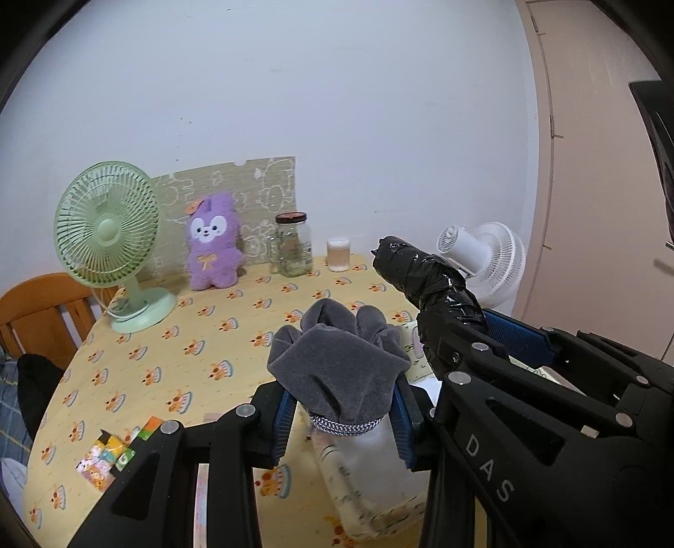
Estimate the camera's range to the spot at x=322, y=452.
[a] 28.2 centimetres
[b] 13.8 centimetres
b
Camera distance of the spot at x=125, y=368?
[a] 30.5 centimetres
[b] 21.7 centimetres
a
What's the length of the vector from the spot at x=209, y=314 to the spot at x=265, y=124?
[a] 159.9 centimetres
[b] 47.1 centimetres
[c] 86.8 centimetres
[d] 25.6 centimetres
b
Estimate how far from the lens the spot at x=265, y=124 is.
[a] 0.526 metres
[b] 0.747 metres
a
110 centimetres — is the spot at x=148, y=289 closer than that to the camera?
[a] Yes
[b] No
a
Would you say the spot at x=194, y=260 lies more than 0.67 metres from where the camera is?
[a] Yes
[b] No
b
